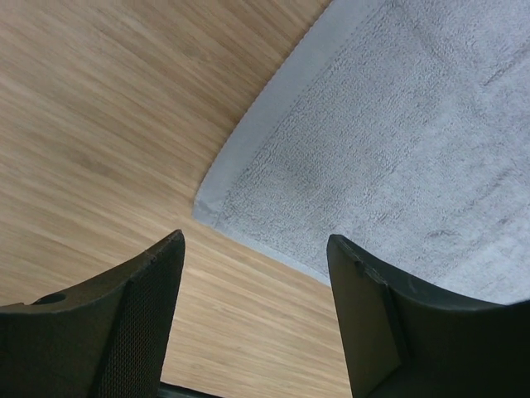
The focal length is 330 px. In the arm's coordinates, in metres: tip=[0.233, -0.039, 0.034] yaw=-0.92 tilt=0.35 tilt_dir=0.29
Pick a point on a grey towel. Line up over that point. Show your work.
Grey towel: at (385, 138)
Where the gripper would land: (252, 208)
Offset right in the picture ≈ 0.066 m
Offset up in the picture ≈ 0.037 m
Picture right, in the arm's axes = (cos(yaw), sin(yaw)) = (cos(-0.92), sin(-0.92)) = (0.606, -0.796)
Picture up, in the arm's axes = (-sin(yaw), cos(yaw)) = (0.796, 0.606)
Move = offset right * picture right + offset up * picture up = 0.066 * (0.606, -0.796) + 0.037 * (0.796, 0.606) = (0.069, -0.030) m
New position = tip + move = (0.233, -0.039) + (0.069, -0.030) = (0.302, -0.069) m
Distance to move = sqrt(0.069^2 + (-0.030)^2) = 0.075 m
Lined up before moving (within 0.02 m)? 0.075 >= 0.02, so no
